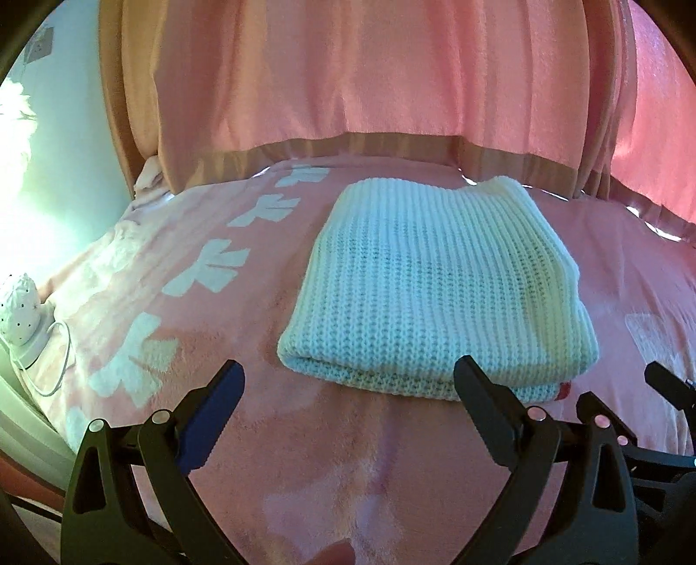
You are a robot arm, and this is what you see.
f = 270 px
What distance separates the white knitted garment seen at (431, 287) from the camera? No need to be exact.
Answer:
17 centimetres
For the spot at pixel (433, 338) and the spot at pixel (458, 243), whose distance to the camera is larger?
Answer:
The spot at pixel (458, 243)
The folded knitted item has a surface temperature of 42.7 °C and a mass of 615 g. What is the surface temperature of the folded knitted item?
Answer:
Its surface temperature is 42.7 °C.
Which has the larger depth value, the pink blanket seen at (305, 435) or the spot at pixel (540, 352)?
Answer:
The pink blanket seen at (305, 435)
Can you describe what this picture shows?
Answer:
A black gripper reaches toward a folded, pale knitted item lying on a pink, bow-patterned cover, with a pink curtain behind it.
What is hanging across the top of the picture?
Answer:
A pink curtain
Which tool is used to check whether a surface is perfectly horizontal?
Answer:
A spirit level
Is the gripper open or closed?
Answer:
Open
